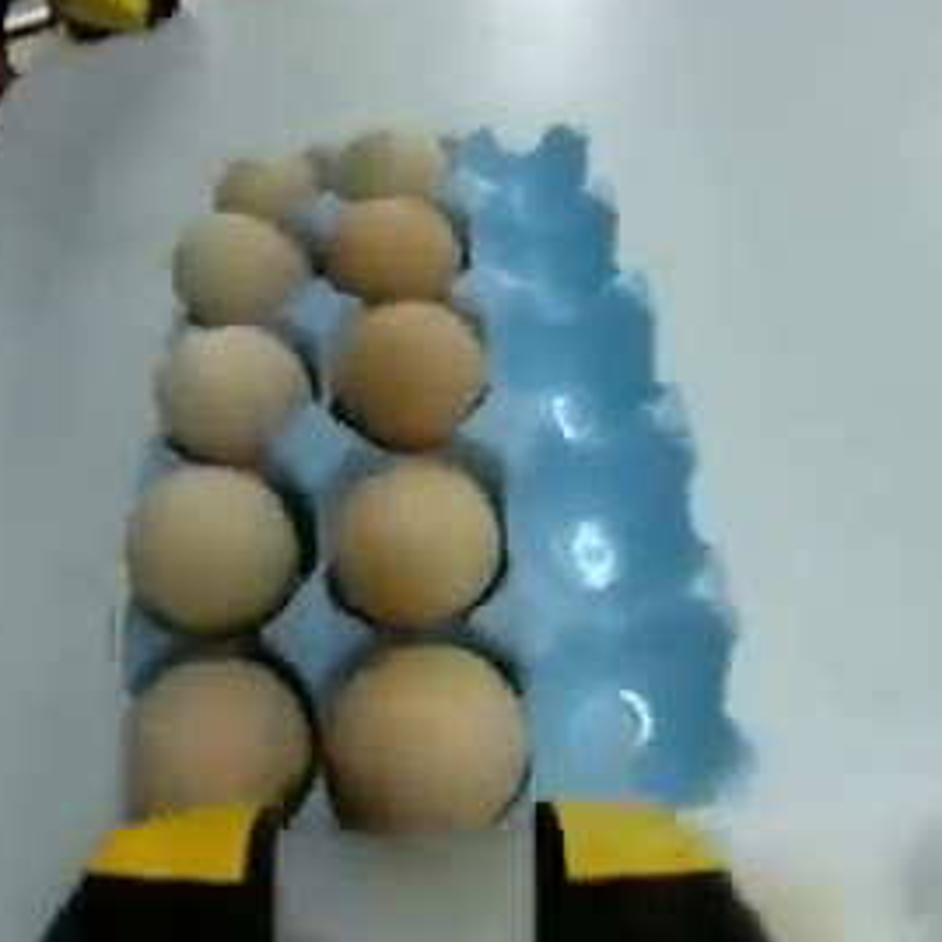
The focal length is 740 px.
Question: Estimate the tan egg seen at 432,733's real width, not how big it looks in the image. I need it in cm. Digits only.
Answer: 4.0

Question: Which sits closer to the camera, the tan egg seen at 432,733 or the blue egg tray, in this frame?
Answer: tan egg

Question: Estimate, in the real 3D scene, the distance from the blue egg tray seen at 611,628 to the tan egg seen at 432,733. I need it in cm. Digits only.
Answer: 5.5

